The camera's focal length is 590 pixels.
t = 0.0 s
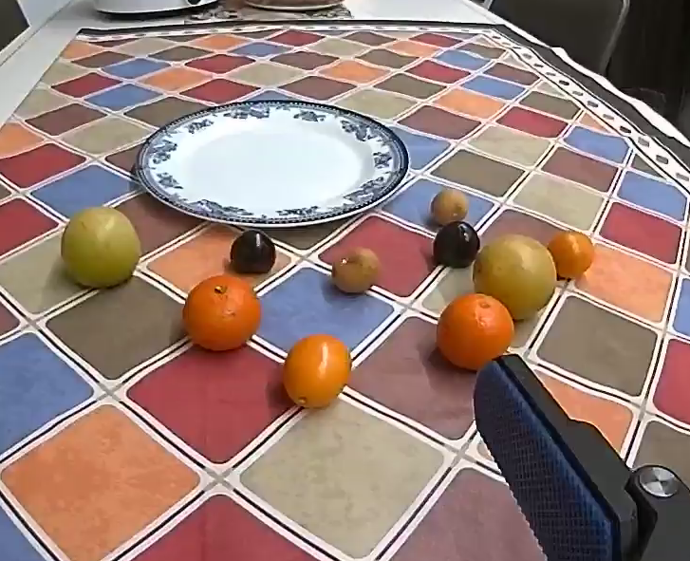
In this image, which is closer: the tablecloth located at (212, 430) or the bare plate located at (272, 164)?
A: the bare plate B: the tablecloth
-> B
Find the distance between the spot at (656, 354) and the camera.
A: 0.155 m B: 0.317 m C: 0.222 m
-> B
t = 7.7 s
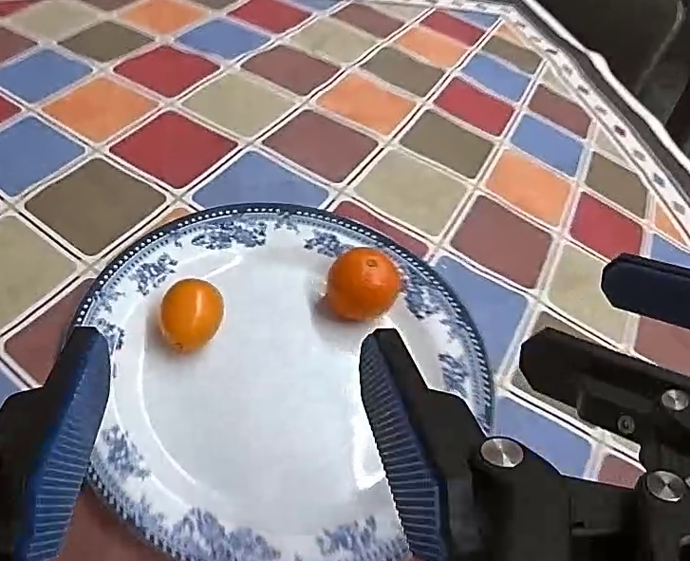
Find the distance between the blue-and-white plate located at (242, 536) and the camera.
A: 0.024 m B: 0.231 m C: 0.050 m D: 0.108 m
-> B
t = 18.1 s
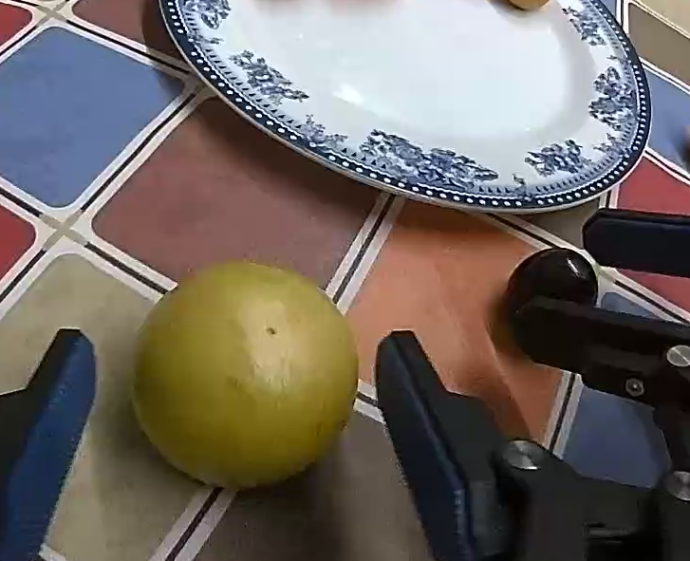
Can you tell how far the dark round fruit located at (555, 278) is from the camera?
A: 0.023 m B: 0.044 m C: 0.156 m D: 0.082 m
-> C
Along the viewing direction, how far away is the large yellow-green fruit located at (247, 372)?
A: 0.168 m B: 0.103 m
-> B
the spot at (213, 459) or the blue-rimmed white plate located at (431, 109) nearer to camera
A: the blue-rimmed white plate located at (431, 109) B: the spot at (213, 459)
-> B
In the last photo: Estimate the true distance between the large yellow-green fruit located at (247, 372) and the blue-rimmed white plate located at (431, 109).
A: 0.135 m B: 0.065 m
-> A
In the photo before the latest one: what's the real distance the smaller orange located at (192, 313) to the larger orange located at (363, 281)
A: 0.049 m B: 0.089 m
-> B
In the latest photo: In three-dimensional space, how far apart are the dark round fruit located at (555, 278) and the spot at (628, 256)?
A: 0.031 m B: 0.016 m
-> A
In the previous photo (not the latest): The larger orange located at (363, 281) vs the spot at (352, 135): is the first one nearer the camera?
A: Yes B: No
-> A
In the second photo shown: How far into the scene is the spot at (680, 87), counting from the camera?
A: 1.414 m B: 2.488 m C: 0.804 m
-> A
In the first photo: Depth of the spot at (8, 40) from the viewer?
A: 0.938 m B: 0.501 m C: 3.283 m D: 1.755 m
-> A
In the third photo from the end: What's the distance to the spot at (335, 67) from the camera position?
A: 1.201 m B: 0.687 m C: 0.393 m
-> B
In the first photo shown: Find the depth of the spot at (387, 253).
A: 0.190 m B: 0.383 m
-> B
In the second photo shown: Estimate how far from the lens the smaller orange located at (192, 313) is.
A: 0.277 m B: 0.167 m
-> A
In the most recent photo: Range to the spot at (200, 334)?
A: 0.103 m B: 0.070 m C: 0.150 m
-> A
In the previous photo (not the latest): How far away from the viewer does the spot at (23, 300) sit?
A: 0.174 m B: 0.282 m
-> B
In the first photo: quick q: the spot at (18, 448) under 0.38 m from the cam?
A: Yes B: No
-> A
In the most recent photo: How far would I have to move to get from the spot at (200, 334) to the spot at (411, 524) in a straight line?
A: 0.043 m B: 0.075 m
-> B
